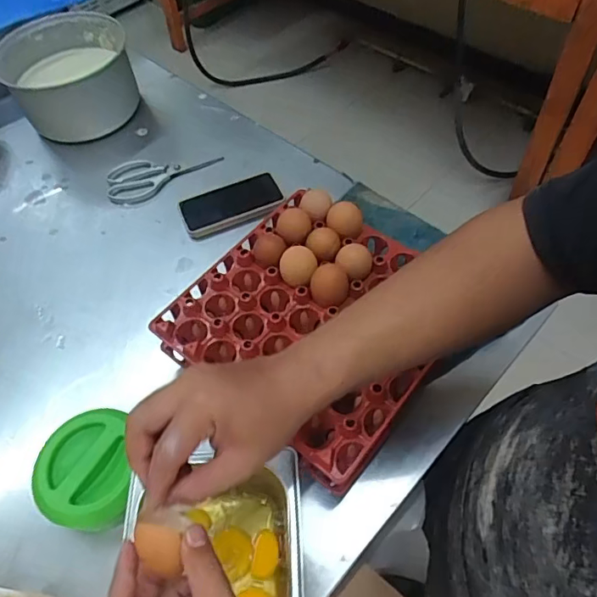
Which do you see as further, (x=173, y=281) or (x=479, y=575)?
(x=173, y=281)

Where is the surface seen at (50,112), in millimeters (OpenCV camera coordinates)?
(-419, -314, 840)

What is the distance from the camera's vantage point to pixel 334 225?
64.0cm

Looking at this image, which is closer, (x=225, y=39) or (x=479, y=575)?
(x=479, y=575)

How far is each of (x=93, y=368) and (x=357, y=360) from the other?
0.444 meters

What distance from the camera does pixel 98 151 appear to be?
0.887 metres

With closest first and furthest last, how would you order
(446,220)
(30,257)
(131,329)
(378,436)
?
(378,436) → (131,329) → (30,257) → (446,220)

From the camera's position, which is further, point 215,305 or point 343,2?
point 343,2

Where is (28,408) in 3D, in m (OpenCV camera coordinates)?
(-0.353, 0.143, 0.649)

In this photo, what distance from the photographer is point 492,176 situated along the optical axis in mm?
1958

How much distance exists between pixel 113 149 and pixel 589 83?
4.139ft

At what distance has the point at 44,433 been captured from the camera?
63.1cm

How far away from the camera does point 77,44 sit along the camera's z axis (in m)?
0.911

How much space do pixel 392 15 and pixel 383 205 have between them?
1.932 metres

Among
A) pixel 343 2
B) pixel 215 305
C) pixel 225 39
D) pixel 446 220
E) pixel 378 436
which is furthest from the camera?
pixel 225 39

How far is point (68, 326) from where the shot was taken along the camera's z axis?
0.699 metres

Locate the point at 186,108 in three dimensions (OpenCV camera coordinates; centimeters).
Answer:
(-20.2, -34.3, 89.5)

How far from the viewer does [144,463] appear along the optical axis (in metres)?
0.341

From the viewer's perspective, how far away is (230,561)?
51.7 centimetres

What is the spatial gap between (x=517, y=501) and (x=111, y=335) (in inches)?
21.53

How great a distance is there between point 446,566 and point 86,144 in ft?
2.811

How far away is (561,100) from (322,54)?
1.472 meters

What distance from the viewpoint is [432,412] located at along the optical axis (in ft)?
2.008
